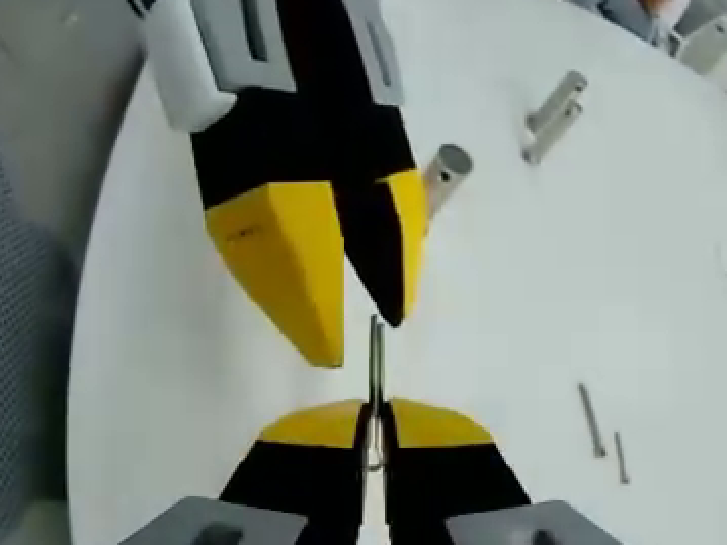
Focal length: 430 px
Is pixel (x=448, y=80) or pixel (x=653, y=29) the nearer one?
Pixel (x=448, y=80).

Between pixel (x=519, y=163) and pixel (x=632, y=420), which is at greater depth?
Pixel (x=519, y=163).

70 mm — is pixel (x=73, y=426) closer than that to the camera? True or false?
False.

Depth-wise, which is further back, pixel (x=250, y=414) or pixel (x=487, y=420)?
Pixel (x=487, y=420).

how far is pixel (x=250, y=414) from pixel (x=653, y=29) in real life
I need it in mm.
2317 mm.

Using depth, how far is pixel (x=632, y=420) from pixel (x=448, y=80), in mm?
299 mm.

